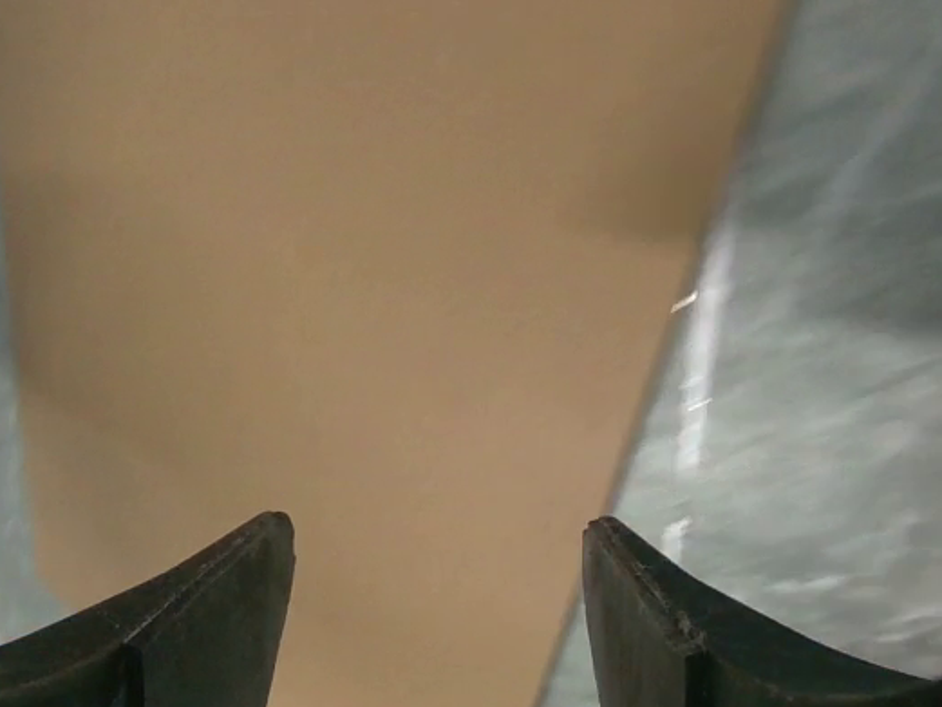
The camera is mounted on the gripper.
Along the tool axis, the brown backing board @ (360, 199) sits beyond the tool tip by 12.7 centimetres.
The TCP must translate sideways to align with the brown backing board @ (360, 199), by 2.8 centimetres left.
